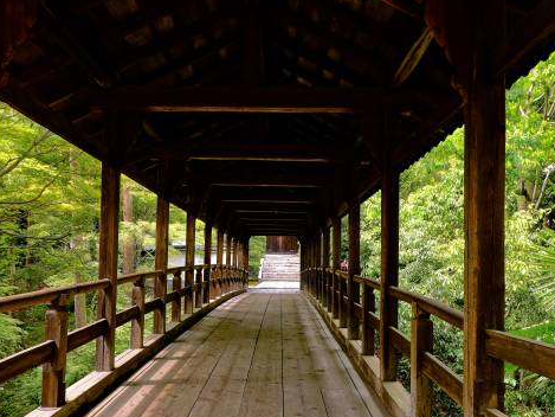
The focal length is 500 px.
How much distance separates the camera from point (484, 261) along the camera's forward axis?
243 cm

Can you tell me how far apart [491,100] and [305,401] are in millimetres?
2701

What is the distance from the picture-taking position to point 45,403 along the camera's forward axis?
10.7 feet

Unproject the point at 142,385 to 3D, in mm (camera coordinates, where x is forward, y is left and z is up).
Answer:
(4407, 1224, -1611)

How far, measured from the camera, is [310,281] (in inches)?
568

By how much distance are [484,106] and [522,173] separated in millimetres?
8500

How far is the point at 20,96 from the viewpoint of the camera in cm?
351

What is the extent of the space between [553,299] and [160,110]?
389cm

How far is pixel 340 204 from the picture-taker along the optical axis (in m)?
8.69

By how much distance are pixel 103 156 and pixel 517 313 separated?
673 cm

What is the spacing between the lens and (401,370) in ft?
32.3

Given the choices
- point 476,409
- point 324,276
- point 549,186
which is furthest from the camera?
point 549,186

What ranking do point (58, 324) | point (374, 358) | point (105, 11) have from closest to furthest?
point (58, 324)
point (105, 11)
point (374, 358)

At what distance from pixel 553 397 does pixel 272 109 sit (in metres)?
3.66

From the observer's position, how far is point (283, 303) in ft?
43.6

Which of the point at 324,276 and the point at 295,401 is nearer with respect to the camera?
the point at 295,401

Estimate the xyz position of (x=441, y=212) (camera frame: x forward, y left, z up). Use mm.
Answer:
(10639, -3408, -133)

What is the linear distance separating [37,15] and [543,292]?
4.15 meters

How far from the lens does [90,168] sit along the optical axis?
1090 centimetres

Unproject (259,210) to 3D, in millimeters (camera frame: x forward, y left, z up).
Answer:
(14947, 545, -113)

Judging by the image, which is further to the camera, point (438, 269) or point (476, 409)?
point (438, 269)

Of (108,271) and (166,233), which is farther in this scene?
(166,233)

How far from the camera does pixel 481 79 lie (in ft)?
8.41
